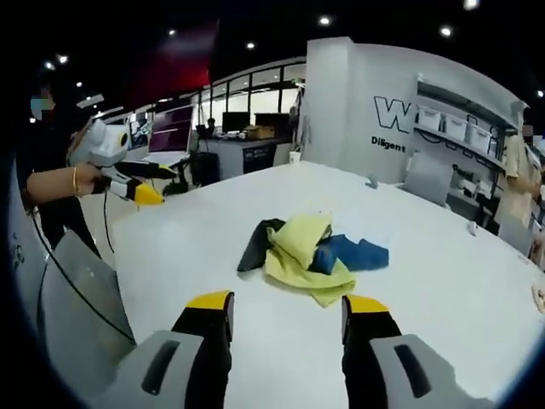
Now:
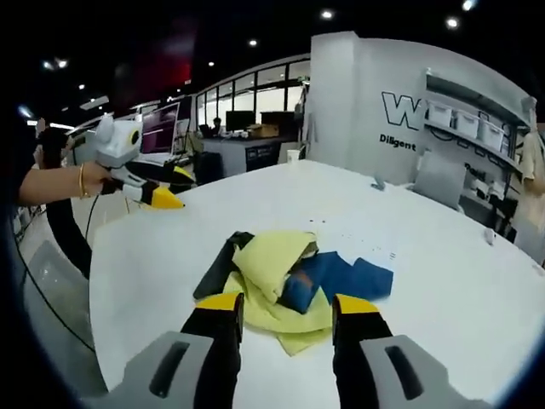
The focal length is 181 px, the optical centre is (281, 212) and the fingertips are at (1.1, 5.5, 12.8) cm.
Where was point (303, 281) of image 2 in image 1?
[326, 252]
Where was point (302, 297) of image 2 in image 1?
[327, 263]
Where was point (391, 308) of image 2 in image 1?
[389, 279]
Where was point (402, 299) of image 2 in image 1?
[397, 273]
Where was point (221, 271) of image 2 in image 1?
[259, 249]
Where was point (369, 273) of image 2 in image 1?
[370, 250]
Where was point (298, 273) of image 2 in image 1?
[322, 246]
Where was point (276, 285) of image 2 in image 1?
[308, 255]
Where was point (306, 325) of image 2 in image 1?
[333, 282]
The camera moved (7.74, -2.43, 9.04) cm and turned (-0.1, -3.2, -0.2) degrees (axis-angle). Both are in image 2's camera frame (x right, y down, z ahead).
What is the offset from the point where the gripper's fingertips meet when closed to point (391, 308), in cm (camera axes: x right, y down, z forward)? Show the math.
Match in image 1: (389, 279)
Lens distortion: too large to triangulate
Estimated depth ≈ 23.7 cm
Right of the camera ≈ 19.0 cm
Down from the camera ≈ 16.7 cm
From the fingertips = (right, down, depth) − fingertips = (19.0, 16.7, 23.7) − (1.1, 5.5, 12.8) = (17.9, 11.2, 10.9) cm
Between the fingers? no
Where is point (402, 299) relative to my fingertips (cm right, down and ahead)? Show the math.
Match in image 1: (397, 273)
Lens distortion: too large to triangulate
Estimated depth ≈ 25.0 cm
Right of the camera ≈ 22.3 cm
Down from the camera ≈ 16.1 cm
From the fingertips = (right, down, depth) − fingertips = (22.3, 16.1, 25.0) − (1.1, 5.5, 12.8) = (21.2, 10.6, 12.2) cm
Between the fingers? no
